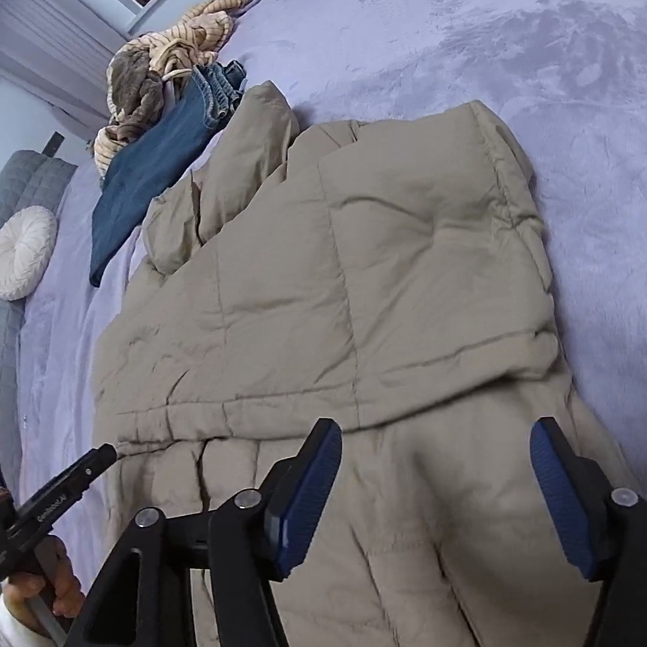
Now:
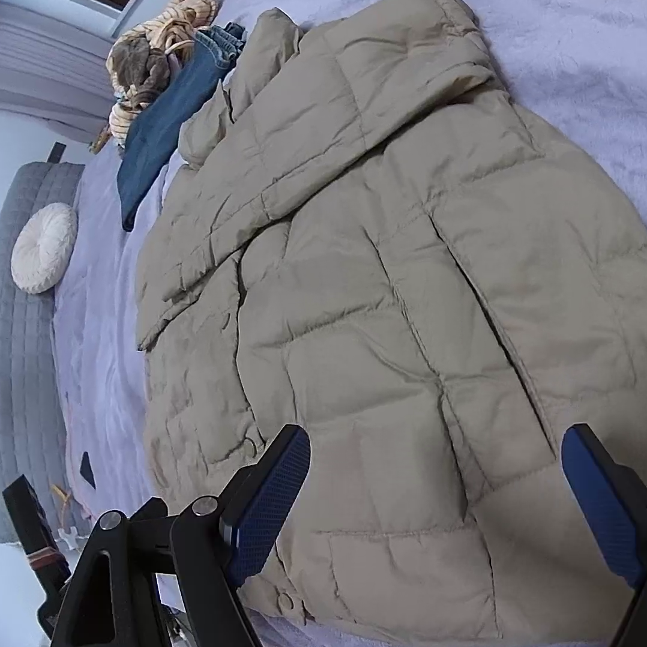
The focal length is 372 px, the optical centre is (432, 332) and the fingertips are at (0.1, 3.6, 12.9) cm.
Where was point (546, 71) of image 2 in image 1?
[623, 332]
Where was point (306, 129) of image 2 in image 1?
[281, 339]
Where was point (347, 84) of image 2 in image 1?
[341, 278]
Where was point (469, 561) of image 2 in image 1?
out of view
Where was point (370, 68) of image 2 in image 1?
[378, 259]
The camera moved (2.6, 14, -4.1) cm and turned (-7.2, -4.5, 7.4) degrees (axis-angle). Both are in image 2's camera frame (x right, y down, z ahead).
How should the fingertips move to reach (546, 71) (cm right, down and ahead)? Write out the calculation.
In image 1: (623, 332)
Lens distortion: too large to triangulate
Depth by eye ≈ 19.6 cm
Right of the camera ≈ 7.7 cm
Down from the camera ≈ -17.6 cm
Offset = (right, down, depth) - fingertips = (7.7, -17.6, 19.6) - (0.1, 3.6, 12.9) = (7.6, -21.2, 6.7) cm
Would closing now pinch that exact spot? no
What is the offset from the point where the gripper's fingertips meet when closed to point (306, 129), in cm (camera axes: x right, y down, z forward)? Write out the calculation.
In image 1: (281, 339)
Lens distortion: too large to triangulate
Depth by eye ≈ 23.7 cm
Right of the camera ≈ -9.5 cm
Down from the camera ≈ -15.2 cm
Offset = (right, down, depth) - fingertips = (-9.5, -15.2, 23.7) - (0.1, 3.6, 12.9) = (-9.6, -18.8, 10.8) cm
Would closing now pinch that exact spot? no
